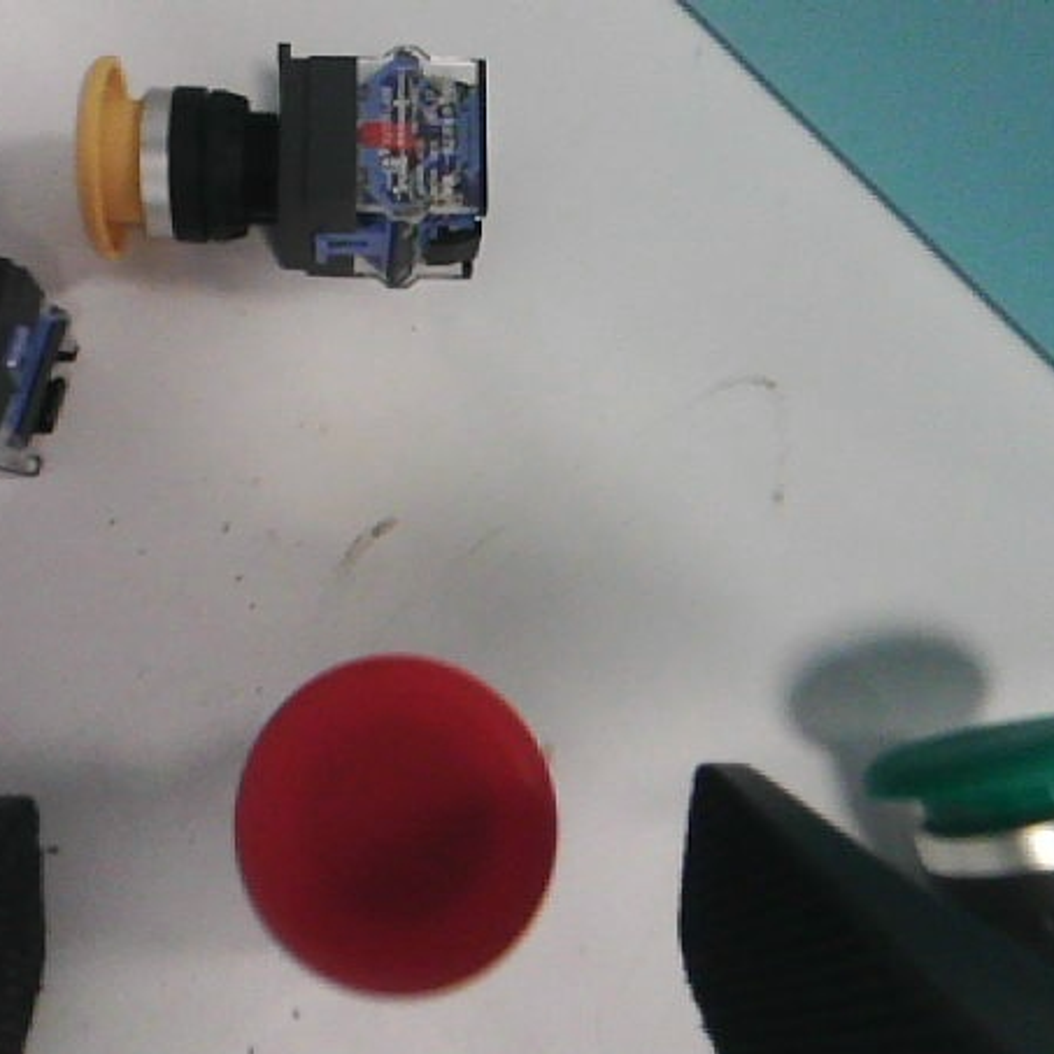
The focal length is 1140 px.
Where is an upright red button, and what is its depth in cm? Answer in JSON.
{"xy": [394, 848], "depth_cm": 13.4}
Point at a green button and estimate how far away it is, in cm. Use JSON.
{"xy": [1010, 782], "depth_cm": 17.1}
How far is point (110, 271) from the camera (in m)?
0.236
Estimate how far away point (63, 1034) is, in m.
0.198
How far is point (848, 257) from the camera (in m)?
0.234
